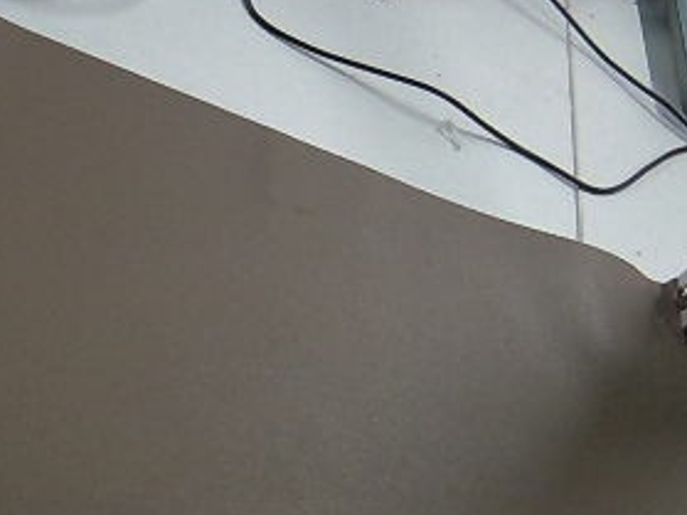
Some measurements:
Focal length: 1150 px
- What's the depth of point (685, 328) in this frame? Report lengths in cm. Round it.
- 44cm
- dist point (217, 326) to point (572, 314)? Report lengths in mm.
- 143mm
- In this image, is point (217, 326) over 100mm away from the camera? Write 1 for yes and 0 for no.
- 1
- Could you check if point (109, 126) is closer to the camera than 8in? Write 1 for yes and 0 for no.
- 0
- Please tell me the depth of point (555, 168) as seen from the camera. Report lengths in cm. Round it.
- 67cm
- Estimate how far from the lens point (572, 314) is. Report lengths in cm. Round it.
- 43cm
